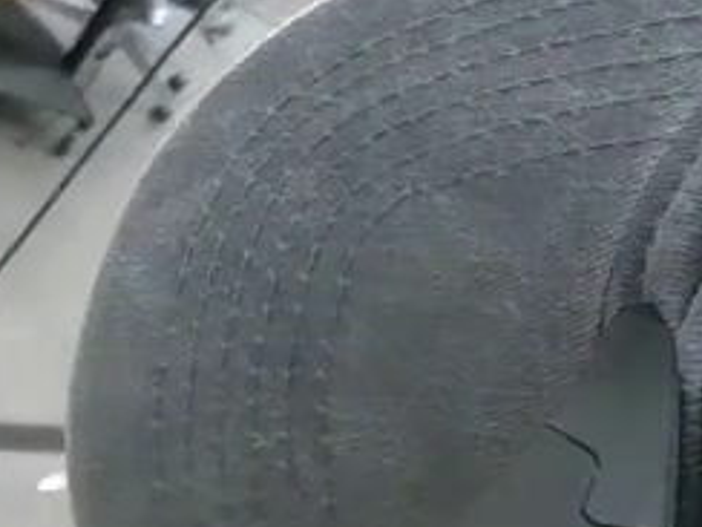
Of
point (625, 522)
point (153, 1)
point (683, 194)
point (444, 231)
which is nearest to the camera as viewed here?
point (625, 522)

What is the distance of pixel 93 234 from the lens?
2777 mm

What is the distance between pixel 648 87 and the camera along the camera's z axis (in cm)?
11.0

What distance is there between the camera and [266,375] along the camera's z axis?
12.9 centimetres

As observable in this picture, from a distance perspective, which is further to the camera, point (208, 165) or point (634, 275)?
point (208, 165)

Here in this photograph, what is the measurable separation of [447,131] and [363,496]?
0.048m

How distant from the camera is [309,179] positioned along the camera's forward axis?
129 millimetres

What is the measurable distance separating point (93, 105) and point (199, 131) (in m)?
3.336

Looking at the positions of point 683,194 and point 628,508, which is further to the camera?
point 683,194

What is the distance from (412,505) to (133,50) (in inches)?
152.16

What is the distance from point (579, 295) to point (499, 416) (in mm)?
19

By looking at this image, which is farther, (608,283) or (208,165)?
(208,165)

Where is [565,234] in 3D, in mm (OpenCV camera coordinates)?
(27, -3, 115)

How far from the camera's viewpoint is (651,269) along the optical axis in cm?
10.2

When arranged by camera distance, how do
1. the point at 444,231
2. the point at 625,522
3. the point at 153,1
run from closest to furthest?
the point at 625,522 → the point at 444,231 → the point at 153,1

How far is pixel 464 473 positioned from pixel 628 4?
6.3 cm

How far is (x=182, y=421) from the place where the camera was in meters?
0.134

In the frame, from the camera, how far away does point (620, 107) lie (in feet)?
0.367

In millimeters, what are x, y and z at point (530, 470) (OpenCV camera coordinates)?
(13, 15, 68)

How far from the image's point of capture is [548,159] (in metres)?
0.116

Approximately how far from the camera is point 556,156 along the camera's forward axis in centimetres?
11.6

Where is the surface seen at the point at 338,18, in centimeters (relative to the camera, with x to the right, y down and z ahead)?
(-0.2, -3.4, 12.9)

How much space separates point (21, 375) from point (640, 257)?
86.57 inches
